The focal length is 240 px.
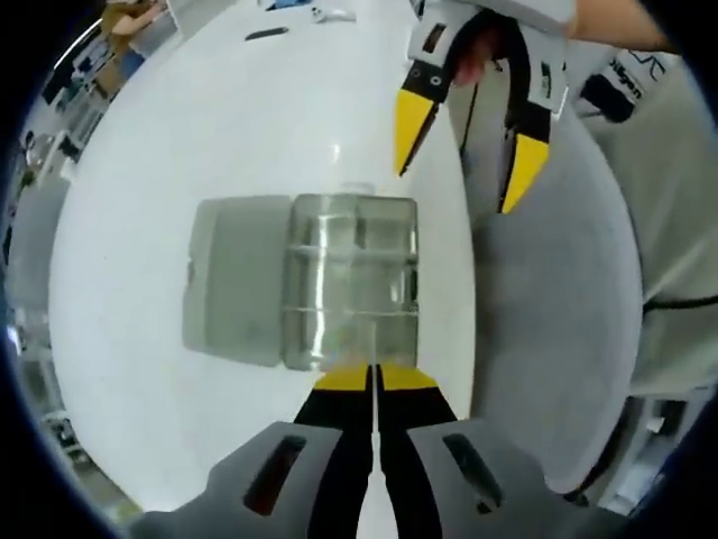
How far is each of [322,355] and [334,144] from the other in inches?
9.92

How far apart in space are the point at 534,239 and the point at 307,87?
399 mm

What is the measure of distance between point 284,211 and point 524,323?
294mm

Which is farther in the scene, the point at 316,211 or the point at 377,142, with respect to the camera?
the point at 377,142

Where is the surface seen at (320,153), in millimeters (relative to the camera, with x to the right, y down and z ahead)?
(-62, -138, 277)

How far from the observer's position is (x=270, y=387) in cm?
21.9

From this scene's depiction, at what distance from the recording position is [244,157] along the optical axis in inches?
10.64

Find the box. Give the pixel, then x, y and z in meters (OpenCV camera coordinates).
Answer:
[353, 281], at (-0.016, 0.020, 0.248)

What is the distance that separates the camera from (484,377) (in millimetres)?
248

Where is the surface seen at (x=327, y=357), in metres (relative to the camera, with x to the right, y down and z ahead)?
(-0.042, 0.094, 0.219)

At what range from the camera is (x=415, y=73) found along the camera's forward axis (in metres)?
0.102

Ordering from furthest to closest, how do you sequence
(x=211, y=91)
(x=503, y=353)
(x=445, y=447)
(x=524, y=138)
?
(x=211, y=91)
(x=503, y=353)
(x=524, y=138)
(x=445, y=447)

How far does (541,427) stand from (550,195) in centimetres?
25.6

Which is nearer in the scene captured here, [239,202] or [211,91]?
[239,202]

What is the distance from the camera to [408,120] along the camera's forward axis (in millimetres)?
112

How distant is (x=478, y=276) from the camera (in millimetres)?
284

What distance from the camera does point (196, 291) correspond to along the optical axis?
206 millimetres

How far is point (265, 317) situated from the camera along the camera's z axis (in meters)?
0.211
